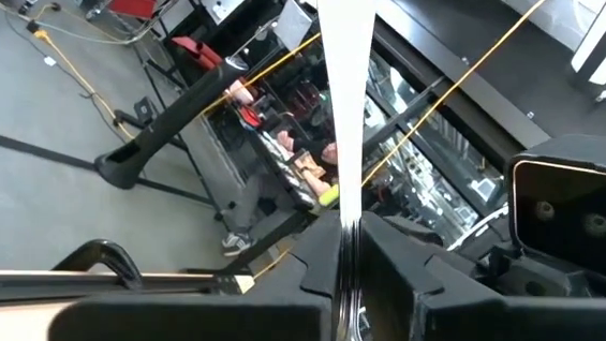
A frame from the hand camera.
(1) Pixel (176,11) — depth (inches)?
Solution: about 165.7 inches
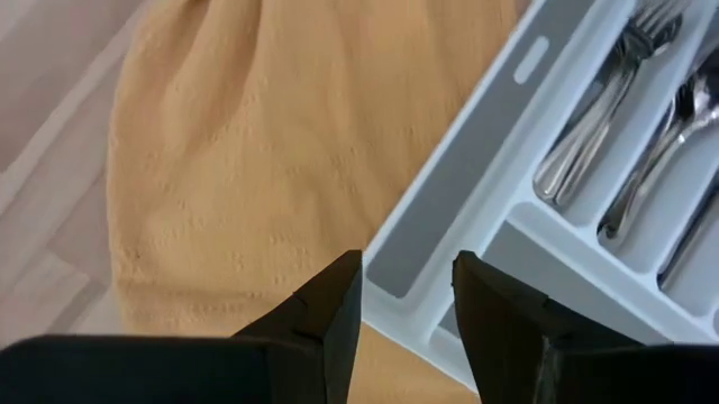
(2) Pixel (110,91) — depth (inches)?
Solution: about 9.3 inches
